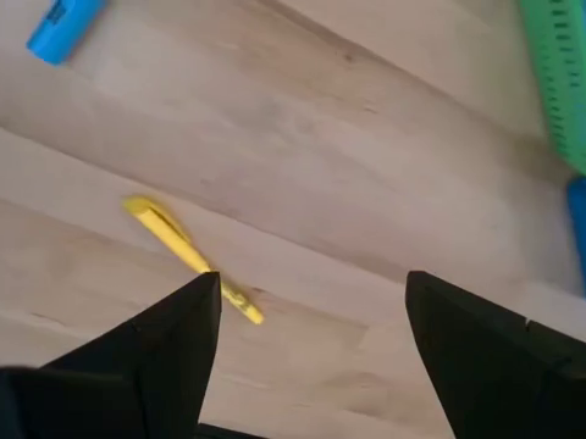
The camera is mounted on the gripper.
Check whether the blue marker near (x=65, y=28) lies right of the TCP. No.
For the hand to aim right at the blue marker near (x=65, y=28), up or down according to its camera? Up.
Compared with the jaws, is the yellow marker near (x=191, y=255) on the left or the right? Left.
